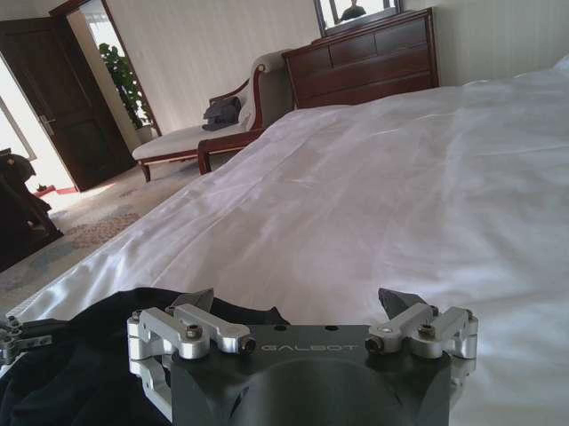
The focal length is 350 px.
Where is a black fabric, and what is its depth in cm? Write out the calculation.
Position in the image: (222, 114)
Edges: (206, 118), (240, 107)
Size in the image = sqrt((240 - 206)^2 + (118 - 107)^2) = 36 px
Physical size: about 35.7 cm
Depth = focal length * physical size / size in the image = 350 * 35.7 / 36 = 347.1 cm
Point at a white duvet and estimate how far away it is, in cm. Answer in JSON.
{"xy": [431, 193], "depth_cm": 54.0}
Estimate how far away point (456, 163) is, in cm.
59.6
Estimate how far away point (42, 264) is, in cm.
253.4
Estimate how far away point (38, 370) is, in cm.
34.0
